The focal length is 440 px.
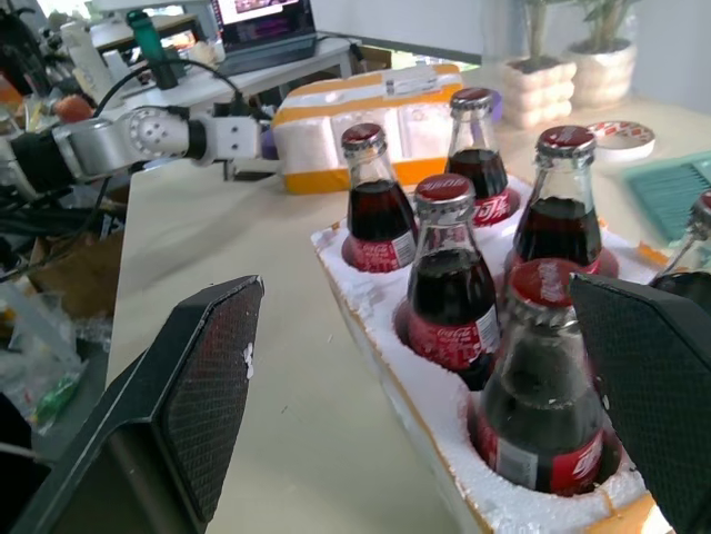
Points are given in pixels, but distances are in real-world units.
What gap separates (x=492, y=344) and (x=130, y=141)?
1.373 ft

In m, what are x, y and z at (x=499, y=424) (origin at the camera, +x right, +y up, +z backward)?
(0.060, -0.063, -0.176)

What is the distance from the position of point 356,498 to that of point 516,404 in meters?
0.153

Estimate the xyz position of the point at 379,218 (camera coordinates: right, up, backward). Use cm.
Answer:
(2.0, 3.2, -29.5)

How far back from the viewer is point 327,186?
0.579 metres

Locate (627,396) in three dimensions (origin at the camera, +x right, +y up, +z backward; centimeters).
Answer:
(5.2, -2.4, -8.1)

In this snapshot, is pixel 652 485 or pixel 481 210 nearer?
pixel 652 485

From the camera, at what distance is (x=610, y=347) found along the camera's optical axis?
8.6 cm

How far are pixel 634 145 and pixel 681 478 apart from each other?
552mm

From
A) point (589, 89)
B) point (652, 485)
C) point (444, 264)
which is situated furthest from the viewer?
point (589, 89)

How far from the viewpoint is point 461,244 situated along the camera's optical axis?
0.217 meters

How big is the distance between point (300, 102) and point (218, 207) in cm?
18.7

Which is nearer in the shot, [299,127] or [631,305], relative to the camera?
[631,305]

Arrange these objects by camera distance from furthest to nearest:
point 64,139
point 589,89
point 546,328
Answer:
point 589,89
point 64,139
point 546,328

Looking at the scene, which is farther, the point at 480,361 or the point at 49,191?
the point at 49,191

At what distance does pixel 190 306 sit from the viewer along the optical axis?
7.4cm

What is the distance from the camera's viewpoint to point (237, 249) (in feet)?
1.740

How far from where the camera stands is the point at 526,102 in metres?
0.599

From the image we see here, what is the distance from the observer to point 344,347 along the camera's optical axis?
0.370 meters

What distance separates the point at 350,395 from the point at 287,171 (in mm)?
335

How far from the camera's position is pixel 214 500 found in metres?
0.072

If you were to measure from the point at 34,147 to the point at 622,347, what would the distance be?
1.707 ft

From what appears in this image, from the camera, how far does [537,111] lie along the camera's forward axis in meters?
0.608
